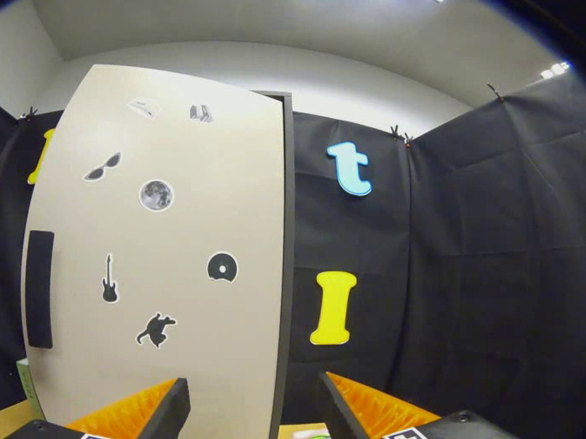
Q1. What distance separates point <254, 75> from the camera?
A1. 1.054 metres

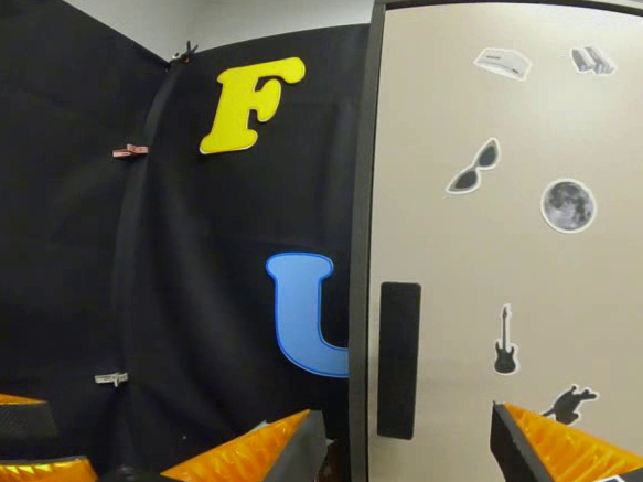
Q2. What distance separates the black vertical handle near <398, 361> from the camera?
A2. 0.252 metres

